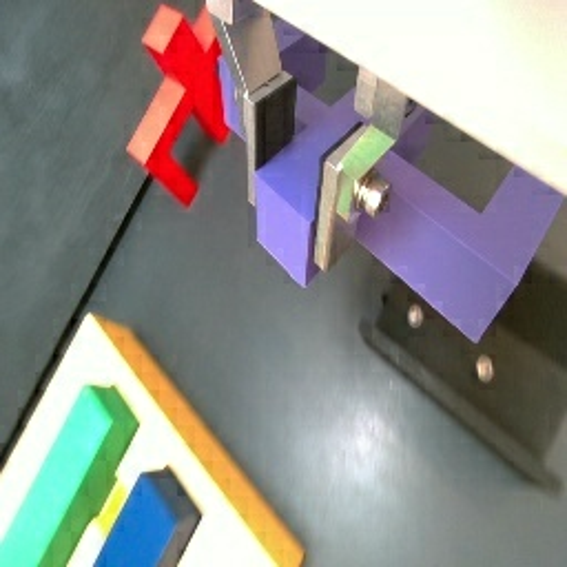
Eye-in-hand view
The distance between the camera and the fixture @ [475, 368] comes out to 0.236 metres.
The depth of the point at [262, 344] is 0.302 metres.
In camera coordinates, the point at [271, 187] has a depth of 0.150 metres.
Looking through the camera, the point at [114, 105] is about 0.365 metres away.
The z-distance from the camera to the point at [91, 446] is 0.242 metres.
